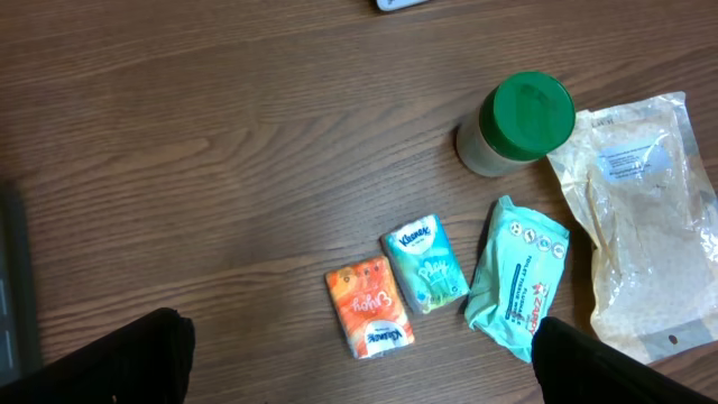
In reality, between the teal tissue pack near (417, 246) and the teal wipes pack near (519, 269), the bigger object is the teal wipes pack.
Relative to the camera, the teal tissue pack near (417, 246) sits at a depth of 30.3 cm.
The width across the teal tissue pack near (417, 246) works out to 5.2 cm.
